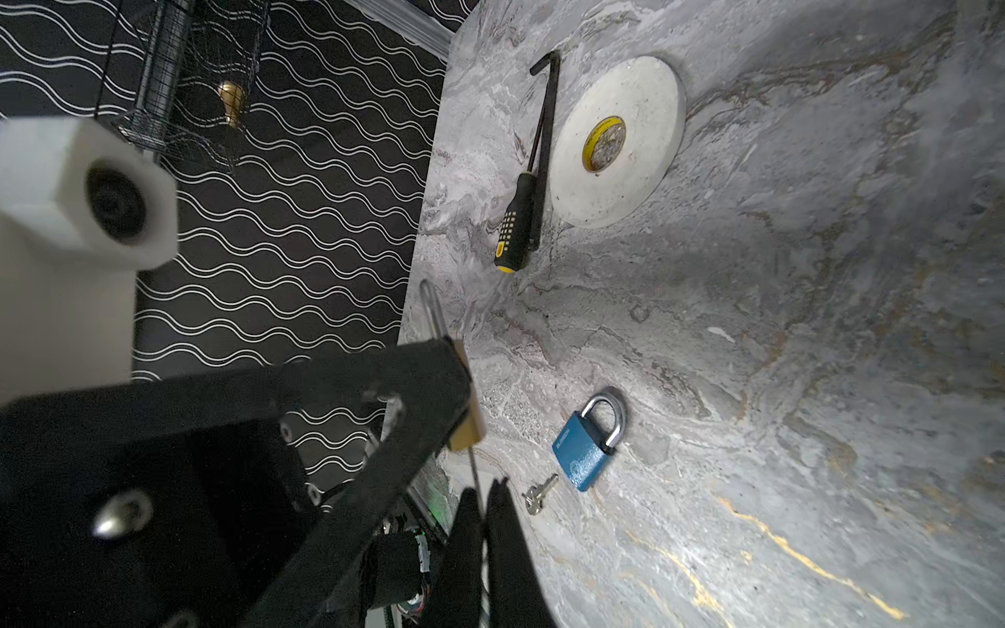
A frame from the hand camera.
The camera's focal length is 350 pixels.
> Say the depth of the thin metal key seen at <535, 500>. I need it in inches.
11.1 inches.
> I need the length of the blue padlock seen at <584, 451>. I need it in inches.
2.6 inches.
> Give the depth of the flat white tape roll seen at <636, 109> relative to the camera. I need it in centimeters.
25.2 centimeters.
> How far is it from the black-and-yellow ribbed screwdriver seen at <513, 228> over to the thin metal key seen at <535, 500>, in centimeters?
22.2 centimeters.
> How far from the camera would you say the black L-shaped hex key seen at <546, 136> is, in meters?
0.347 meters.
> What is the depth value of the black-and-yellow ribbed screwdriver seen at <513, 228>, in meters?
0.336 meters.
